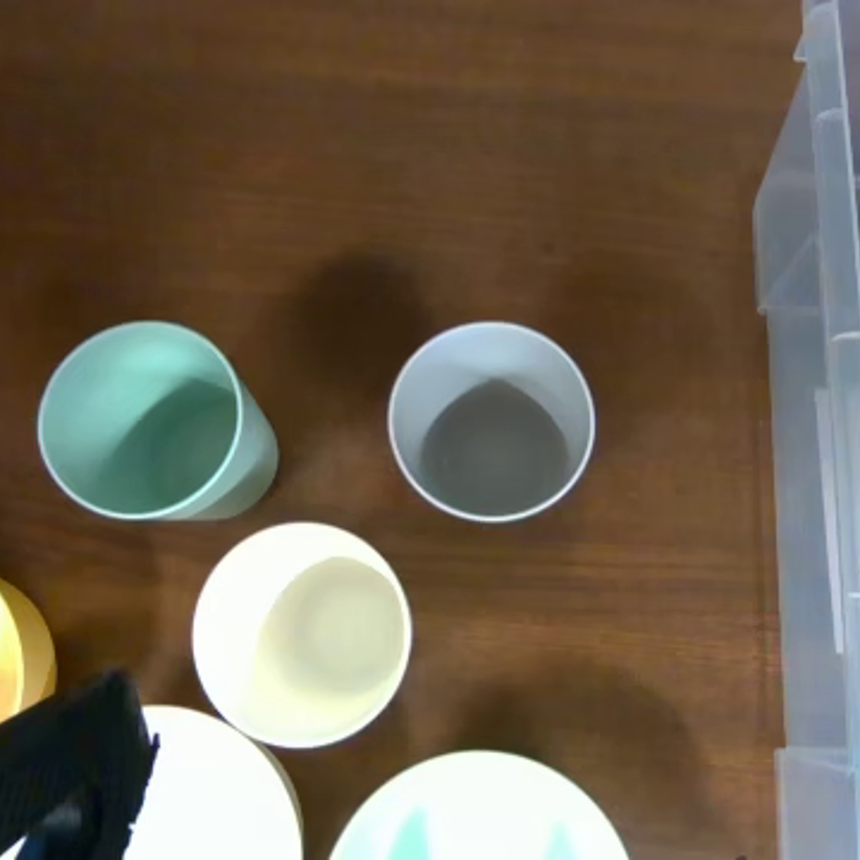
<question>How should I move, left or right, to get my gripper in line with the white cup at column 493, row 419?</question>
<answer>I'd say left.</answer>
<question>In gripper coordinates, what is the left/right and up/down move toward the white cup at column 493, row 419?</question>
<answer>Move 1.5 cm left and 8.8 cm down.</answer>
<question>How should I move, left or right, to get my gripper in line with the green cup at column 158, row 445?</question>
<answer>I'd say left.</answer>
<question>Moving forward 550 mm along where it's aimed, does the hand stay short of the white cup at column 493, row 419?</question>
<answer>no</answer>
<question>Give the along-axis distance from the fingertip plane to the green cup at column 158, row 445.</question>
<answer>25.1 cm ahead.</answer>
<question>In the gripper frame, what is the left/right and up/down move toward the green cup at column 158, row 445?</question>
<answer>Move 17.1 cm left and 9.3 cm down.</answer>
